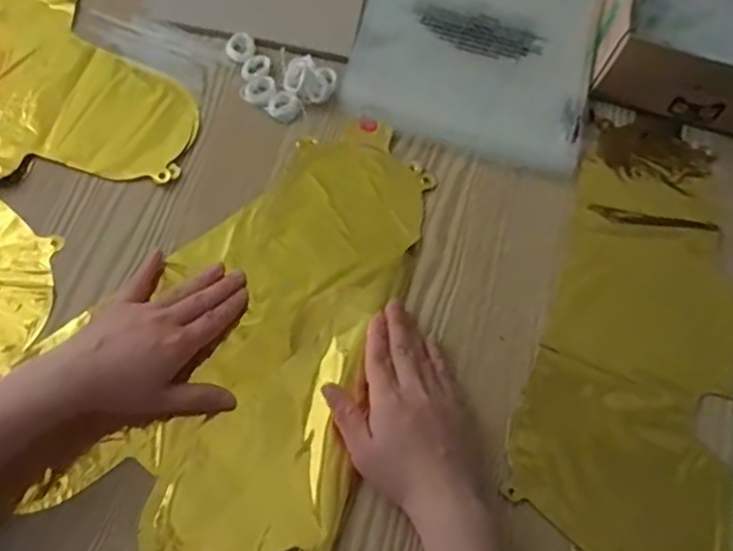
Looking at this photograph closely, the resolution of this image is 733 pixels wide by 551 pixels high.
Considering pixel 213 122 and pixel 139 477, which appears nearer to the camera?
pixel 139 477

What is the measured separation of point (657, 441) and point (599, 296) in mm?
120

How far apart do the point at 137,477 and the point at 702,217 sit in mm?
510

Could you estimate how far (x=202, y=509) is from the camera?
0.41 m

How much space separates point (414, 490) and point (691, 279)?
31.1cm

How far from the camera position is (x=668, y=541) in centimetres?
46.0

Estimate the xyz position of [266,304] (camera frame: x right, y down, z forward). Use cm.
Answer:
(-7.8, 2.3, 48.8)

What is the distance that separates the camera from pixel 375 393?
1.439ft

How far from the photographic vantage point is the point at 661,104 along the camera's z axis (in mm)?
614

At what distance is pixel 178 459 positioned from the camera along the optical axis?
42.6 cm

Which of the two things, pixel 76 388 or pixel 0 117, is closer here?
pixel 76 388

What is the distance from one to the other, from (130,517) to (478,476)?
239mm

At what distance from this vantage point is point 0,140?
0.50 meters

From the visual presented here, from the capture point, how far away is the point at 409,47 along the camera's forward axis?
61.1 cm

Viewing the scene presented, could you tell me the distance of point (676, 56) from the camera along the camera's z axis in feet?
1.94

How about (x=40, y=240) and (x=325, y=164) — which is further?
(x=325, y=164)

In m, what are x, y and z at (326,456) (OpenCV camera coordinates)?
(-0.028, 0.127, 0.438)

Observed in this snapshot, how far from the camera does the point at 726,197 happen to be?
1.972 ft

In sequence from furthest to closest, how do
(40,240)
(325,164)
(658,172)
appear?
(658,172) → (325,164) → (40,240)

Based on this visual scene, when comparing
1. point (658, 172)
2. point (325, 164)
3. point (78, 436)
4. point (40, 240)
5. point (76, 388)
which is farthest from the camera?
point (658, 172)

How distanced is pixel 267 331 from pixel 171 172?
161 millimetres

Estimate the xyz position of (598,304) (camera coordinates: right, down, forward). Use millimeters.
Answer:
(186, 25, 544)

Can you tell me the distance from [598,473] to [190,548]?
0.29m
